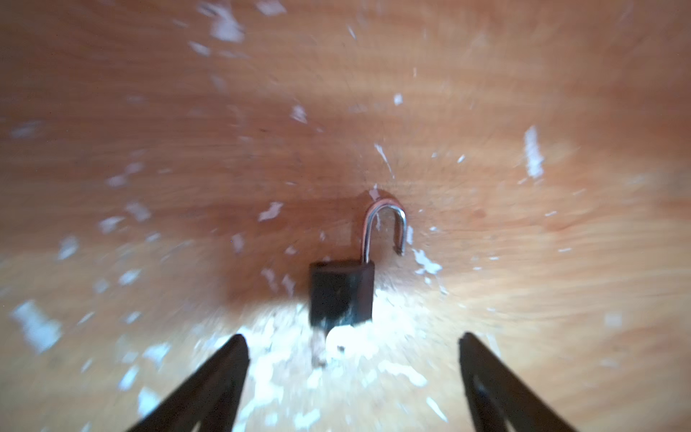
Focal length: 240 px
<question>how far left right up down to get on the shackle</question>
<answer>0.02 m right / 0.03 m up</answer>
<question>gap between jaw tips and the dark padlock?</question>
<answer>roughly 0.03 m</answer>
